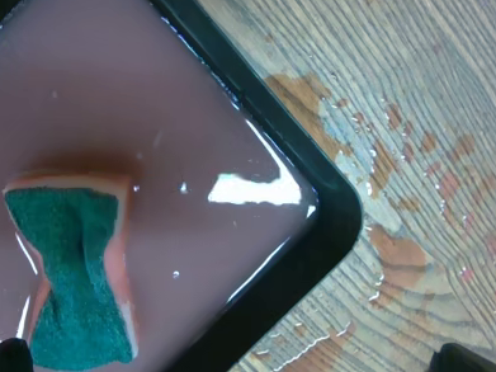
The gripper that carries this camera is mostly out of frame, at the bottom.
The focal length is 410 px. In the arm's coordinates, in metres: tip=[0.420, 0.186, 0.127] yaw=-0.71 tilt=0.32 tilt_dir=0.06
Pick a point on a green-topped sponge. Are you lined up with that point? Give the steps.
Green-topped sponge: at (72, 278)
Spot straight below the gripper: (173, 223)
Gap right in the image: about -0.047 m
Gap up in the image: about -0.017 m
Image right, in the arm's axes = (cos(yaw), sin(yaw)) = (cos(-0.71), sin(-0.71)) = (0.758, -0.652)
Image up, in the arm's axes = (-sin(yaw), cos(yaw)) = (0.652, 0.758)
Move = gap right * image right + gap up * image up = -0.047 * (0.758, -0.652) + (-0.017) * (0.652, 0.758) = (-0.047, 0.018) m
Target = tip + move = (0.420, 0.186) + (-0.047, 0.018) = (0.373, 0.204) m
Length of the move = sqrt((-0.047)^2 + 0.018^2) = 0.050 m
Lined up (within 0.02 m)? 0.050 >= 0.02, so no
